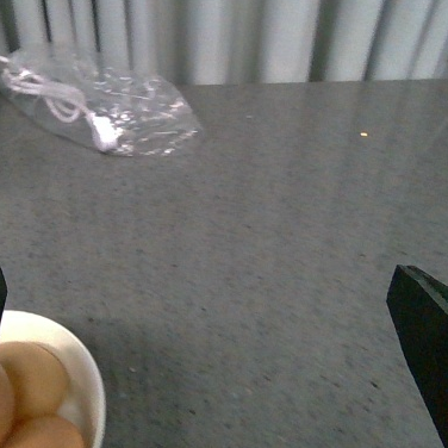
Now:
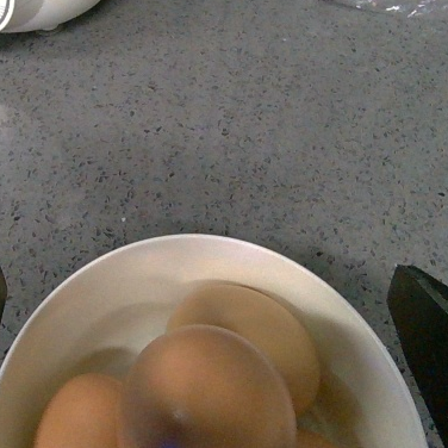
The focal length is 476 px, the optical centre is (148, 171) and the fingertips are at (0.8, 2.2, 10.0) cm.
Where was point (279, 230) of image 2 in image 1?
[64, 311]
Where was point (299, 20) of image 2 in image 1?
[88, 171]
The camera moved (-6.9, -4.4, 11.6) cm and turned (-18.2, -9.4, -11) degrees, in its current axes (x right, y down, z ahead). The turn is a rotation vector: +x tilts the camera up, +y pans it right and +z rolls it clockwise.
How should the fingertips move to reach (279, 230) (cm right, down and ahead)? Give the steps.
Match in image 1: (64, 311)
Lens distortion: small
Without the rotation = (64, 311) rotated by (18.2, 9.4, 11) degrees = (135, 145)
Parallax in x = 135 - 279 = -144 px
Pixels from centre = 135 - 148 = -13 px
Depth = (focal length * move right - pixels from centre * move ahead) / parallax = (476 * (-6.9) - (-13) * 11.6) / (-144) = (-3284.4 - (-150.8)) / (-144) = -3133.6 / (-144) = 21.8 cm
Right of the camera = (x - centre x) * depth / focal length = (279 - 148) * 21.8 / 476 = 6.0 cm
Down from the camera = (y - centre y) * depth / focal length = (230 - 171) * 21.8 / 476 = 2.7 cm
From the fingertips = (right, down, depth) - fingertips = (6.0, 2.7, 21.8) - (0.8, 2.2, 10.0) = (5.2, 0.5, 11.8) cm
Between the fingers? no
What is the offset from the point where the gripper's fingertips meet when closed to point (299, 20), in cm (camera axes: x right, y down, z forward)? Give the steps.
Match in image 1: (88, 171)
Lens distortion: small
Without the rotation = (88, 171) rotated by (18.2, 9.4, 11) degrees = (182, 11)
Parallax in x = 182 - 299 = -117 px
Pixels from centre = 182 - 148 = 34 px
Depth = (focal length * move right - pixels from centre * move ahead) / parallax = (476 * (-6.9) - 34 * 11.6) / (-117) = (-3284.4 - 394.4) / (-117) = -3678.8 / (-117) = 31.4 cm
Right of the camera = (x - centre x) * depth / focal length = (299 - 148) * 31.4 / 476 = 10.0 cm
Down from the camera = (y - centre y) * depth / focal length = (20 - 171) * 31.4 / 476 = -10.0 cm
From the fingertips = (right, down, depth) - fingertips = (10.0, -10.0, 31.4) - (0.8, 2.2, 10.0) = (9.2, -12.2, 21.4) cm
Between the fingers? no
